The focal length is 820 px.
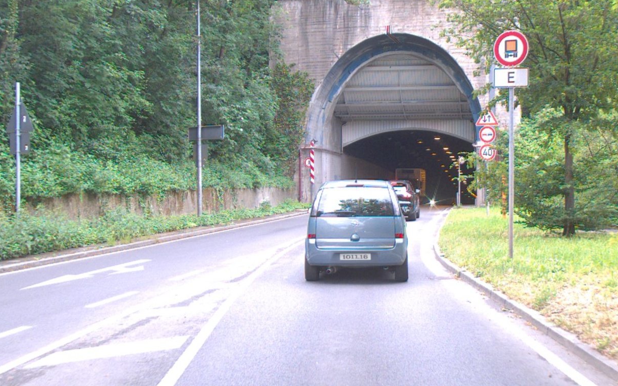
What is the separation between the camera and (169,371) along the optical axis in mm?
7072

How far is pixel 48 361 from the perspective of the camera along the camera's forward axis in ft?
24.5

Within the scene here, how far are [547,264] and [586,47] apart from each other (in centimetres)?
947

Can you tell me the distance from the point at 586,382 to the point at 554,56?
14673 millimetres

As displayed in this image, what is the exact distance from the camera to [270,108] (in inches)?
1816

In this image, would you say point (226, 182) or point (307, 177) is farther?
point (307, 177)

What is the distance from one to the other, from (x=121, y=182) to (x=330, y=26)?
28.4 meters

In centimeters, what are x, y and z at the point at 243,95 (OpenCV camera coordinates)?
(-339, -481, 4295)

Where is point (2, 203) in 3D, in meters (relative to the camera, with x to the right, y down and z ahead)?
(-6.89, 0.22, 18.87)

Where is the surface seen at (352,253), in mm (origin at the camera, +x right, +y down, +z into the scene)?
(650, 868, 12324)

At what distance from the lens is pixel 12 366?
7.42 m

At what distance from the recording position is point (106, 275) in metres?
14.6

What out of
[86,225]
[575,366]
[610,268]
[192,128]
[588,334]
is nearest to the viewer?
[575,366]

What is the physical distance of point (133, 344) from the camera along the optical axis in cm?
825

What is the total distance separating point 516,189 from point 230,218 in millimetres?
15069

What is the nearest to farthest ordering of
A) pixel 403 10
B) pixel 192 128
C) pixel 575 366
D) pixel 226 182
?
1. pixel 575 366
2. pixel 192 128
3. pixel 226 182
4. pixel 403 10

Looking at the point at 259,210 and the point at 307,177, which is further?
the point at 307,177

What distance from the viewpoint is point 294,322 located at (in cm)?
940

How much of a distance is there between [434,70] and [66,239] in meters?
38.4

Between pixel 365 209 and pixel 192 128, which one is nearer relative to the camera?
pixel 365 209

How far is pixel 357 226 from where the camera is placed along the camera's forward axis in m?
12.3

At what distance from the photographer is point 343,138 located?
60167mm

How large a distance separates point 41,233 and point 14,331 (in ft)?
31.5
